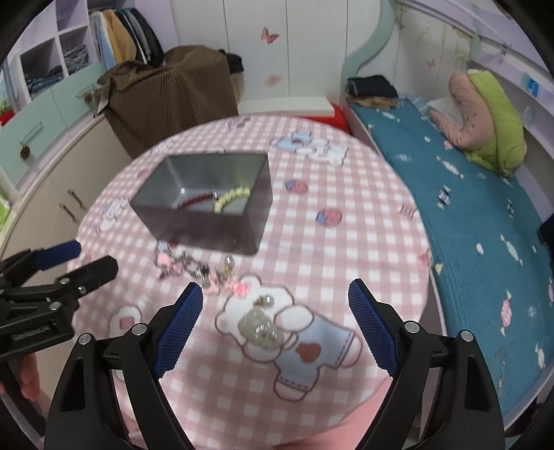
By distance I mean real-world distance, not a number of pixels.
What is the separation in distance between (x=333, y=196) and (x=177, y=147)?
0.333 m

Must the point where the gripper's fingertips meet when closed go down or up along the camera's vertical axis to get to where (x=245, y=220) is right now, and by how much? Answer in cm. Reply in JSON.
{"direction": "up", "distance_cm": 4.5}

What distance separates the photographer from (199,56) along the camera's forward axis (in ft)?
2.376

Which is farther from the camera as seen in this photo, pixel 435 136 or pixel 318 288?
pixel 435 136

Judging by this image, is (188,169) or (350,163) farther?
(350,163)

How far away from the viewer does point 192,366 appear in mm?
160

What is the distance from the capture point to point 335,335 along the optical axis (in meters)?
0.170

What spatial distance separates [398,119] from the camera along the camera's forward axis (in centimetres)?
100.6

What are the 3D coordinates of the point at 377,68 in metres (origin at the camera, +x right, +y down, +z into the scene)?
(0.750, -1.164, 1.072)

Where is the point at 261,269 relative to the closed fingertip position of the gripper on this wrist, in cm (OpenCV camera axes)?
(-1.3, 0.4, 8.9)

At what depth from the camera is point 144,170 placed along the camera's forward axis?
363 mm

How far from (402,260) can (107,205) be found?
477 mm

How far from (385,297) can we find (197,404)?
20.7 centimetres

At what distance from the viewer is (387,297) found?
184 millimetres

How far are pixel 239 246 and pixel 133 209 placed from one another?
0.130m

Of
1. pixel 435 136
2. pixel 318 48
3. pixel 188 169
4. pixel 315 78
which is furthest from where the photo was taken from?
pixel 315 78

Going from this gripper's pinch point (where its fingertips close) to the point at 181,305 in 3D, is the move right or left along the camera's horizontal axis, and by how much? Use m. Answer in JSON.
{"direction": "left", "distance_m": 0.044}

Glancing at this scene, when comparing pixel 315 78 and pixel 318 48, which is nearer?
pixel 318 48

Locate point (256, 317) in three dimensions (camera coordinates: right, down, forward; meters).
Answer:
(-0.016, 0.082, 0.188)

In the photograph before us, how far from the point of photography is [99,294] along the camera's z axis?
207 millimetres

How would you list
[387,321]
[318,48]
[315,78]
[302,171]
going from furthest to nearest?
[315,78], [318,48], [302,171], [387,321]

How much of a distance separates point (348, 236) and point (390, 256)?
0.053m

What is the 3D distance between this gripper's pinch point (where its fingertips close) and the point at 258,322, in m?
0.075

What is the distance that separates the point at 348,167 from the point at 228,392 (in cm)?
32.8

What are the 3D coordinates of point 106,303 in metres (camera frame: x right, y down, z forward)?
(-0.211, 0.092, 0.199)

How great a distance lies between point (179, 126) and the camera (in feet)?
2.506

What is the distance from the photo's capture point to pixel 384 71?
3.542ft
